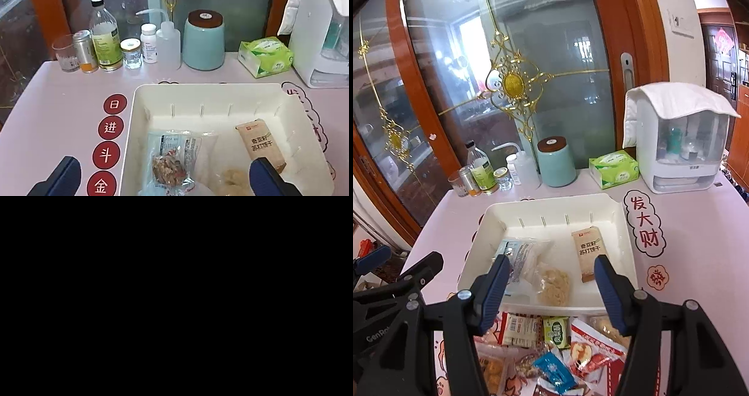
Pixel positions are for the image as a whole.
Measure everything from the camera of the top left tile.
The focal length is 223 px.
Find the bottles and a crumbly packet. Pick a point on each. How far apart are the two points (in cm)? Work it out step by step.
Bottles: pixel (106, 42), depth ~ 53.4 cm
Crumbly packet: pixel (232, 189), depth ~ 31.0 cm
Offset in the image plane ~ 37.6 cm
Depth offset = 53.4 - 31.0 = 22.4 cm
Total distance = sqrt(offset in the image plane**2 + depth offset**2) = sqrt(37.6**2 + 22.4**2) = 43.8 cm
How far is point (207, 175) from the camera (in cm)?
33.5
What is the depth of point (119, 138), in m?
0.443
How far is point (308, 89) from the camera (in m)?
0.510
